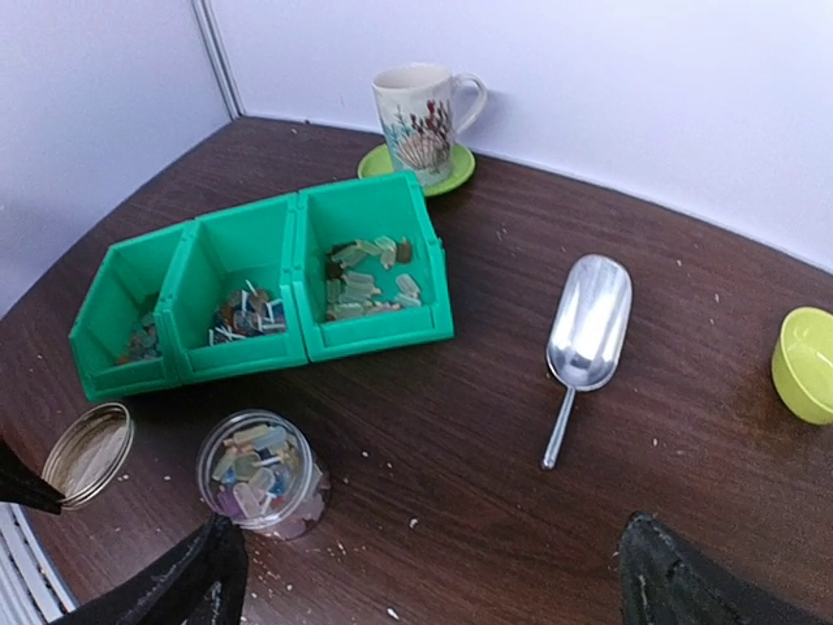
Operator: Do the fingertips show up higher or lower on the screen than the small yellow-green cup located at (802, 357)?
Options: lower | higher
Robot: lower
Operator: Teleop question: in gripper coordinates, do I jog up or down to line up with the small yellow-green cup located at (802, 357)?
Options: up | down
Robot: down
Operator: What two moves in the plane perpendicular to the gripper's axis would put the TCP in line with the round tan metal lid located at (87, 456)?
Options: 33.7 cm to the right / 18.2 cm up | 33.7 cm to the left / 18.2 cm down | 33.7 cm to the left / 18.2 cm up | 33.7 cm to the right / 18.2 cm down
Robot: 33.7 cm to the left / 18.2 cm down
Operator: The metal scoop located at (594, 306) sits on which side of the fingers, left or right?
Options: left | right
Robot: right
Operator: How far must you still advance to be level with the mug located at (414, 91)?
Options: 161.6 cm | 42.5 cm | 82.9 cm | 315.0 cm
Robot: 42.5 cm
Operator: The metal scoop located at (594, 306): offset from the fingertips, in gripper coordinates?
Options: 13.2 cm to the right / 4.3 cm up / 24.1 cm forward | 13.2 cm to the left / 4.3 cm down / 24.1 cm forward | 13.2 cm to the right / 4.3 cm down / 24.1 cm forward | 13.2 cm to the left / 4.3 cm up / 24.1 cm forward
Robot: 13.2 cm to the right / 4.3 cm down / 24.1 cm forward
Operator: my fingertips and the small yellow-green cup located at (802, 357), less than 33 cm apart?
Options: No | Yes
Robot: No
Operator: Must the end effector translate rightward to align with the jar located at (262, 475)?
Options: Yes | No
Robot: No
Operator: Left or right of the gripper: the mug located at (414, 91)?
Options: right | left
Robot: left
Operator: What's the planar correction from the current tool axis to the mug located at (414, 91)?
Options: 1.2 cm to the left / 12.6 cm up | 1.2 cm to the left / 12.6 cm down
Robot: 1.2 cm to the left / 12.6 cm up
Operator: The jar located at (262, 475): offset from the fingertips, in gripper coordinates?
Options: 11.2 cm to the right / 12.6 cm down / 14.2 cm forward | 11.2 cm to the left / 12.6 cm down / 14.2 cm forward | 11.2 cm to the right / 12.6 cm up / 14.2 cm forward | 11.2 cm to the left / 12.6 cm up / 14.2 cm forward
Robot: 11.2 cm to the left / 12.6 cm down / 14.2 cm forward
